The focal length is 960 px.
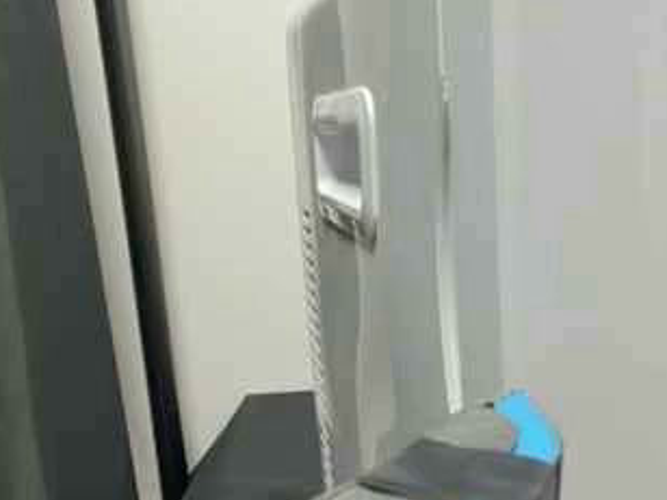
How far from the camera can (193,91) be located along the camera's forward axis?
0.87 m

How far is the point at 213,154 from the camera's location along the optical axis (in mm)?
879

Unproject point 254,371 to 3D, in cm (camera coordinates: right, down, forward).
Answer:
(-7.4, 11.4, 90.2)

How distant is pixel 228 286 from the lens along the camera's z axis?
2.931 feet

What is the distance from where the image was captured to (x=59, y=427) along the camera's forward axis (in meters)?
0.84

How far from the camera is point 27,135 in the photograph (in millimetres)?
806

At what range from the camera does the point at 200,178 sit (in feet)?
2.90

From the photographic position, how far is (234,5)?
33.82 inches

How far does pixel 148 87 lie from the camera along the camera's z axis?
0.88 meters

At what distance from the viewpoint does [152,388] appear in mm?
907

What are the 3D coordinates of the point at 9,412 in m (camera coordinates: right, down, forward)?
(-0.275, 0.140, 0.840)
